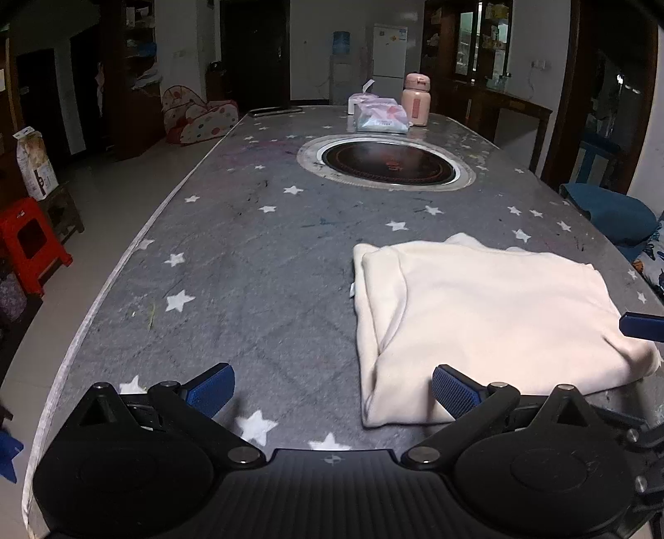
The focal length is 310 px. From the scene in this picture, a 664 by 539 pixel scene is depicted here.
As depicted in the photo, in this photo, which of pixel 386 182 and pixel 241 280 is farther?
pixel 386 182

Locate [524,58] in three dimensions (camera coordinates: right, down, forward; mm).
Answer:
(1695, -2076, 1742)

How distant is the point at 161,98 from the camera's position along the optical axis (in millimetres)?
2938

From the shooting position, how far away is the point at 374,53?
330.4cm

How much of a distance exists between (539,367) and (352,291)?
0.498ft

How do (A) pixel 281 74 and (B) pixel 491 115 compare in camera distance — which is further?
(A) pixel 281 74

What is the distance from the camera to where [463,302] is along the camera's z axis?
0.675ft

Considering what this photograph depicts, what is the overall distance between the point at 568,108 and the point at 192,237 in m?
2.663

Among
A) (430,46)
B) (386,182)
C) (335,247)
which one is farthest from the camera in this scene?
(430,46)

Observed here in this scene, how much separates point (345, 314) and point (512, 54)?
10.588 feet

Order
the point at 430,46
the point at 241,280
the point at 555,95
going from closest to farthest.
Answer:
the point at 241,280 < the point at 555,95 < the point at 430,46

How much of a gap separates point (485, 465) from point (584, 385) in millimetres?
185

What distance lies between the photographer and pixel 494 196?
416 mm

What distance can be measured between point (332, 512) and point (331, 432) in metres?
0.126

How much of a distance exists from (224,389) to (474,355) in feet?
0.460

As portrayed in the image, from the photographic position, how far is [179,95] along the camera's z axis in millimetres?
2987

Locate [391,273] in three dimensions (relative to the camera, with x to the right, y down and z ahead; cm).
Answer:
(4.3, -1.4, 23.3)

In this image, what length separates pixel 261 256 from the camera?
28.3cm

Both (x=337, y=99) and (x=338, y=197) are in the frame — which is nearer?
(x=338, y=197)

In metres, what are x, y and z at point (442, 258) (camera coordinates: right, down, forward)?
(0.090, -0.028, 0.246)

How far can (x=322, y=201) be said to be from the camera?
366 mm

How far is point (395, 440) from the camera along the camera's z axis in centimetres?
15.9

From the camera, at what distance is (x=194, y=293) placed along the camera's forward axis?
24.3cm
